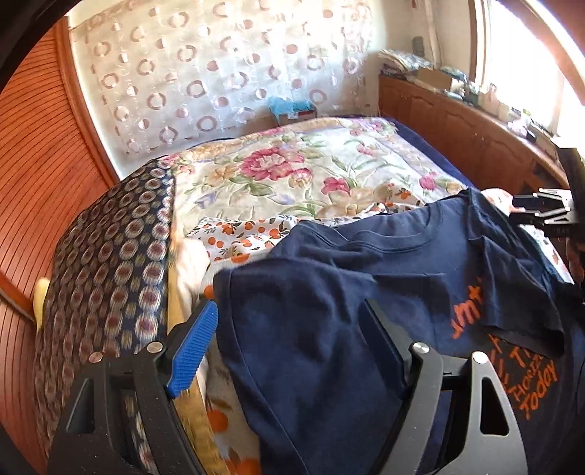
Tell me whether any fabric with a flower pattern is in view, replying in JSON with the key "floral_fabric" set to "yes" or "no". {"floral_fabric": "yes"}
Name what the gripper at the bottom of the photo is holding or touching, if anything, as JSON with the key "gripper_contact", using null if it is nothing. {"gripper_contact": "dark navy cloth"}
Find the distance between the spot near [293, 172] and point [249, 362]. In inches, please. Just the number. 28.5
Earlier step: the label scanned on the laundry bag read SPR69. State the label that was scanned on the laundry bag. The label scanned on the laundry bag was SPR69.
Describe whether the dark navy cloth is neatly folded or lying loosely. The dark navy cloth is lying loosely and rumpled.
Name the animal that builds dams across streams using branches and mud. The beaver
